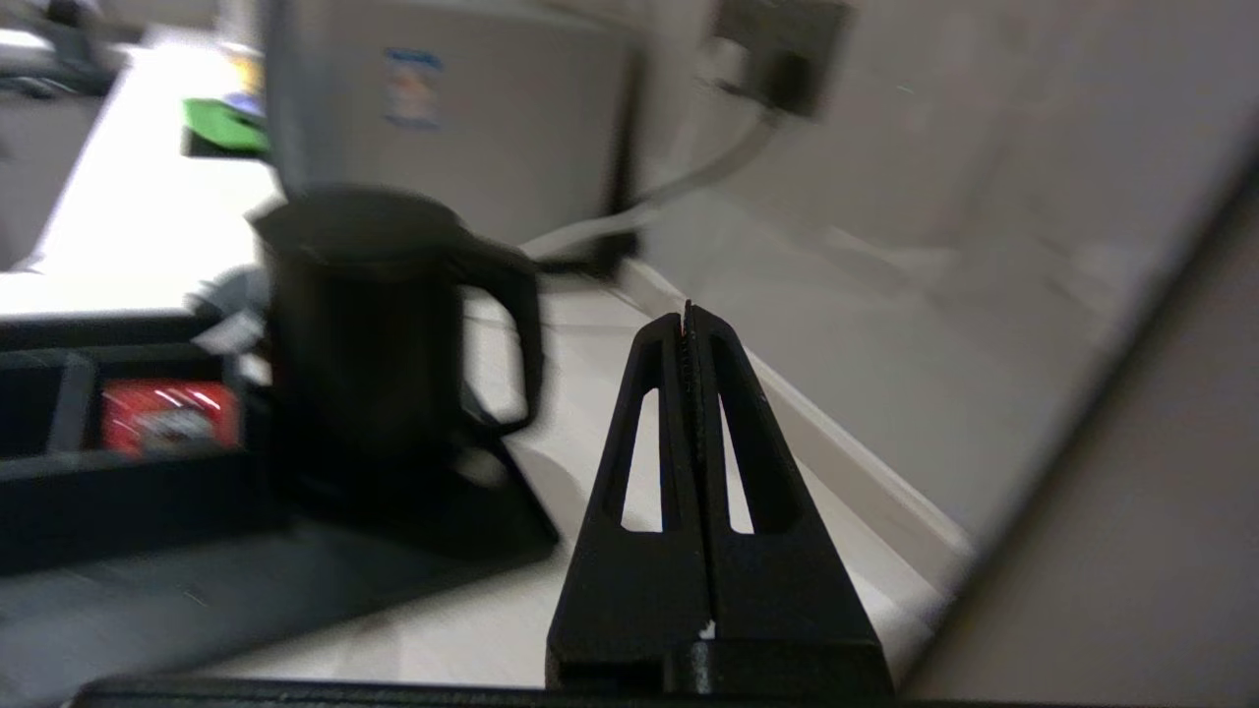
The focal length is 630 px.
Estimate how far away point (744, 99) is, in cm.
59.7
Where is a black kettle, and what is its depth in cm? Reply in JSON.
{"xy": [374, 257], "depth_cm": 32.7}
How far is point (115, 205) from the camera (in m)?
0.72
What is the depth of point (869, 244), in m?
0.51
